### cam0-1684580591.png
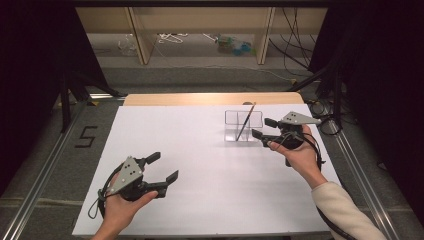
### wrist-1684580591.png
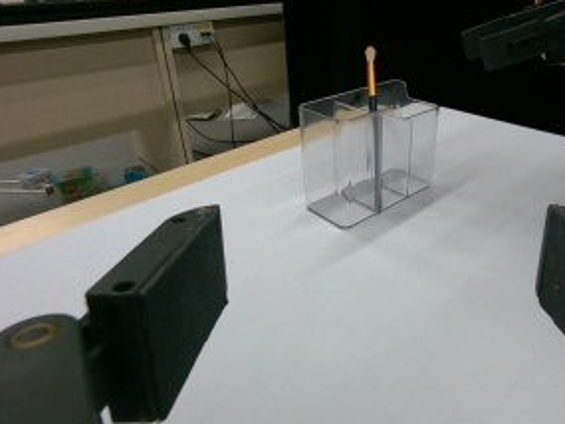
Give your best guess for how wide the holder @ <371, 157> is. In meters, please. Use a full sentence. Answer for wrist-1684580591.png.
The width across the holder @ <371, 157> works out to 0.142 m.

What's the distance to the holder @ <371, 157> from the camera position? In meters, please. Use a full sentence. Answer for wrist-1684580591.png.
Seen from the camera, the holder @ <371, 157> lies at a depth of 0.367 m.

